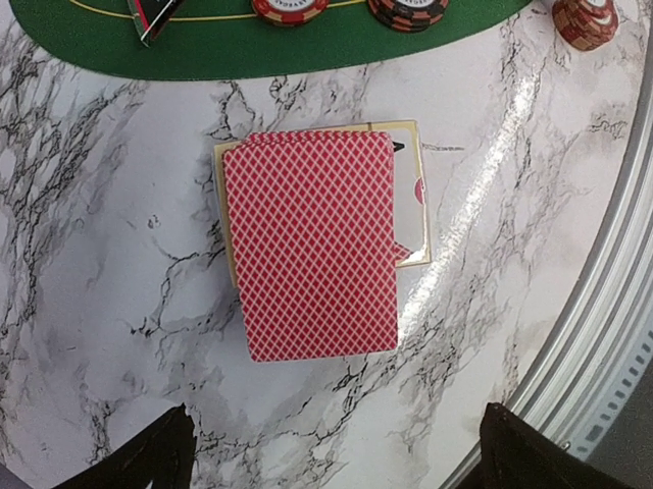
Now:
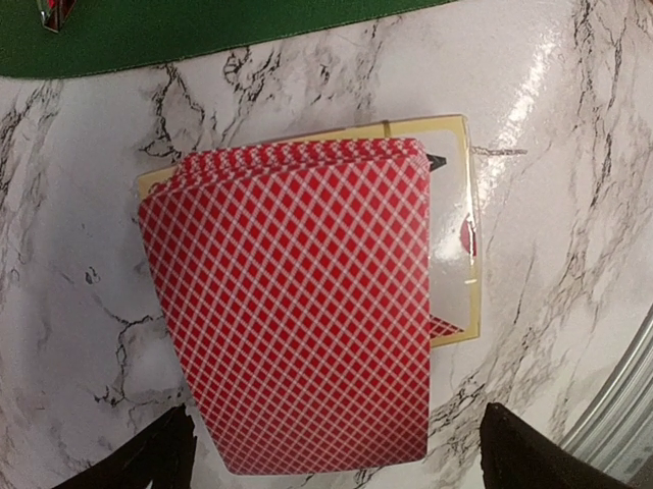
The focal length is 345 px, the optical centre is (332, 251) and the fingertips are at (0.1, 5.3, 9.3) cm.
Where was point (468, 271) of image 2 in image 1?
[420, 214]
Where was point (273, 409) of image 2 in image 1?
[294, 306]
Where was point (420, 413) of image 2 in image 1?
[391, 314]
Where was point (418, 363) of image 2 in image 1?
[388, 274]
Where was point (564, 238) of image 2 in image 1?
[495, 209]
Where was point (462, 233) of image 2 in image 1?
[415, 190]
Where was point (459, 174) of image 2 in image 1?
[413, 154]
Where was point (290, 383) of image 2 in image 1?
[307, 285]
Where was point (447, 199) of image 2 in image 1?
[405, 169]
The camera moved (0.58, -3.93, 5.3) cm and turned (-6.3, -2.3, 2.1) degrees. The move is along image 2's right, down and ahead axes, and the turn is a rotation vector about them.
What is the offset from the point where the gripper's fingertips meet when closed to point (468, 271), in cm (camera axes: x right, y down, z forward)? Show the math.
Match in image 1: (420, 214)
Lens distortion: small
With the camera's turn undone = (420, 214) rotated by (6.3, 2.3, -2.1) degrees = (435, 171)
Disparity in y = 171 − 271 = -100 px
Pixels from centre = 171 − 251 = -80 px
Depth = (focal length × move down − pixels from centre × move ahead) / disparity = (345 × (-3.93) − (-80) × 5.3) / (-100) = (-1355.85 − (-424)) / (-100) = -931.85 / (-100) = 9.3 cm
Right of the camera ≈ 3.9 cm
Down from the camera ≈ 0.6 cm
From the fingertips = (right, down, depth) − fingertips = (3.9, 0.6, 9.3) − (0.1, 5.3, 9.3) = (3.8, -4.7, 0.0) cm
Between the fingers? no
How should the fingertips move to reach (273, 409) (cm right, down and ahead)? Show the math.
Match in image 1: (294, 306)
Lens distortion: too large to triangulate
Depth ≈ 8.3 cm
Right of the camera ≈ -1.5 cm
Down from the camera ≈ 4.1 cm
From the fingertips = (right, down, depth) − fingertips = (-1.5, 4.1, 8.3) − (0.1, 5.3, 9.3) = (-1.6, -1.2, -1.0) cm
Between the fingers? maybe
